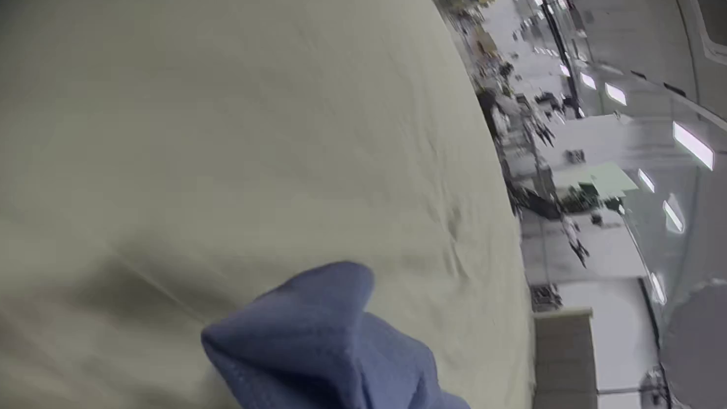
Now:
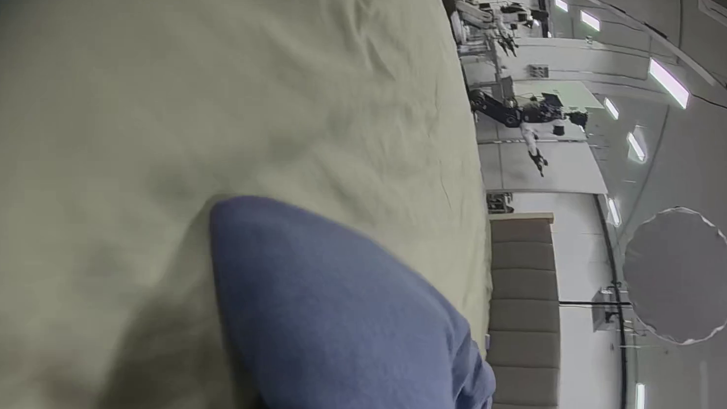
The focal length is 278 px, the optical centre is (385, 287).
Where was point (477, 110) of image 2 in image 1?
[521, 206]
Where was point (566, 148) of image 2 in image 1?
[605, 235]
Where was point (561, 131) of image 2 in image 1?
[599, 220]
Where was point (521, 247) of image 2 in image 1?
[562, 343]
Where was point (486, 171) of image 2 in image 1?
[530, 268]
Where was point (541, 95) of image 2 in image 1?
[579, 186]
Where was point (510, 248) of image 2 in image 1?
[552, 344]
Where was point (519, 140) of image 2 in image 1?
[561, 232]
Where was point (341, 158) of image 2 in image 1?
[444, 337]
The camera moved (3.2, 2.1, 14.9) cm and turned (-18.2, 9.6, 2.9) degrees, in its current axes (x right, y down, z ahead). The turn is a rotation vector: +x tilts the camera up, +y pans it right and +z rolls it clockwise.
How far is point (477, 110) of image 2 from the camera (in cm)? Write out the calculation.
In image 1: (521, 206)
Lens distortion: too large to triangulate
Depth ≈ 231.0 cm
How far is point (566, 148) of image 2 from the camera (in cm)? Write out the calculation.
In image 1: (605, 235)
Lens distortion: too large to triangulate
Depth ≈ 276.8 cm
